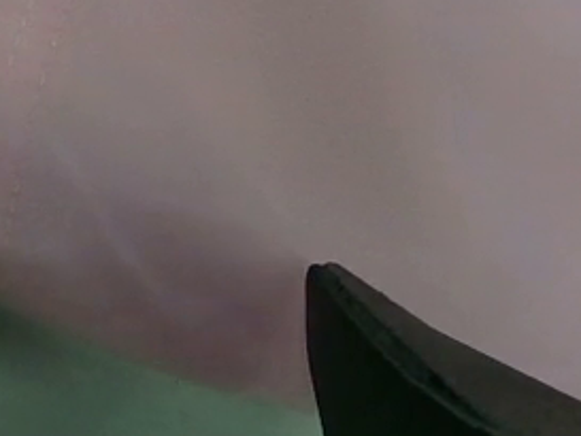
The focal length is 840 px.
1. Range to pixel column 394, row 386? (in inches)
4
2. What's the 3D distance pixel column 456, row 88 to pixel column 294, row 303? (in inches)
2
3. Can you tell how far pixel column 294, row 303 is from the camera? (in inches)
7
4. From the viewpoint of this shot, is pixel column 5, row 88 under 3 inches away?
no
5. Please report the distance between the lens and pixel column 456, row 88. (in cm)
18
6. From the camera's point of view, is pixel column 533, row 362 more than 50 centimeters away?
no
